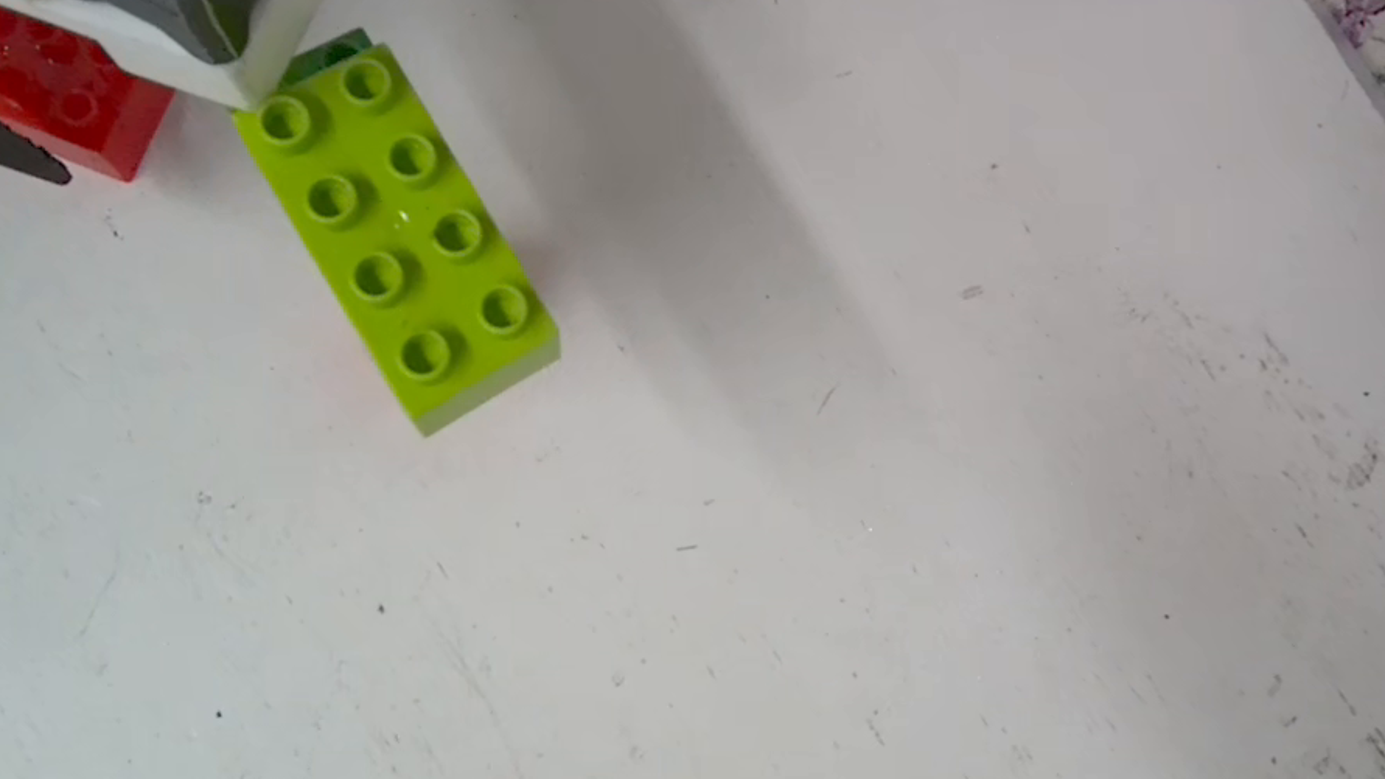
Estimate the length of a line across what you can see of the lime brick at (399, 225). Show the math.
Actual size ≈ 3.3 cm
Edge pixels: (322, 272), (470, 183)
Size in pixels = √((470 - 322)² + (272 - 183)²) = 173 px
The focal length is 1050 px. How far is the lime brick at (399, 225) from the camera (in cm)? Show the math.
Distance from the camera = focal length · actual size / size in pixels = 1050 · 3.3 / 173 = 20.0 cm
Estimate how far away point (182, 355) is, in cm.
29.3
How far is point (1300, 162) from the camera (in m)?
0.398
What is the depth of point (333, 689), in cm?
28.7
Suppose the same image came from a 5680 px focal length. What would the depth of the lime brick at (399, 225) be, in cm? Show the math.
Distance from the camera = focal length · actual size / size in pixels = 5680 · 3.3 / 173 = 108.3 cm
